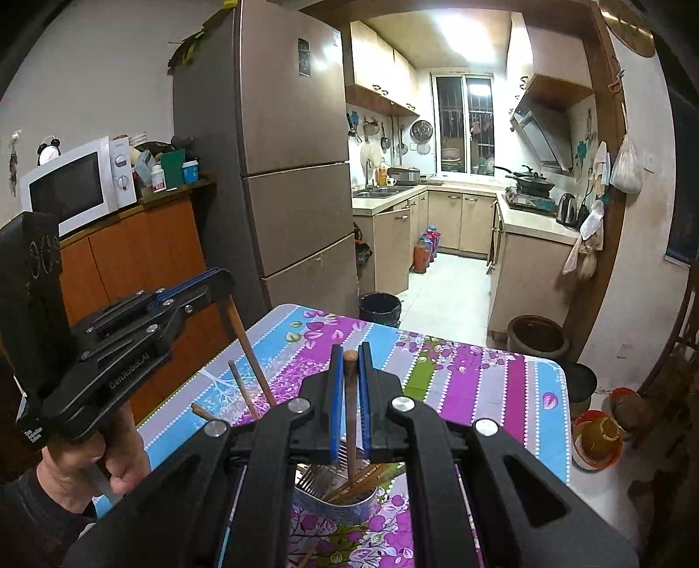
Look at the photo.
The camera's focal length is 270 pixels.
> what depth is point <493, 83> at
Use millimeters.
Roughly 2148 millimeters from the viewpoint.
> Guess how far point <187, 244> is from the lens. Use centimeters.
It's about 84.0 centimeters away.
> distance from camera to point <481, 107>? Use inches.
Roughly 95.4 inches from the viewpoint.
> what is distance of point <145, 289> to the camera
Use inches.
Around 28.1 inches.
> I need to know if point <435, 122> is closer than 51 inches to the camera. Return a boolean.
False
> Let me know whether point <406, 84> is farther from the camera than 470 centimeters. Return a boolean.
False
